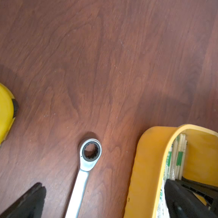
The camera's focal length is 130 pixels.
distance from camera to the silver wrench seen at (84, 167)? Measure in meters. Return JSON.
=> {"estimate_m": 0.164}
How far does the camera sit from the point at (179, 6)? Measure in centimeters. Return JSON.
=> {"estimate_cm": 25.4}
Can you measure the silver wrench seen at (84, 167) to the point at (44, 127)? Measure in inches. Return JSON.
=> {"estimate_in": 2.8}
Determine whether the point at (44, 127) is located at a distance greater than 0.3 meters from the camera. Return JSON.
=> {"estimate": false}
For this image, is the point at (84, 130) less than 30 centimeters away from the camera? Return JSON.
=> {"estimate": true}
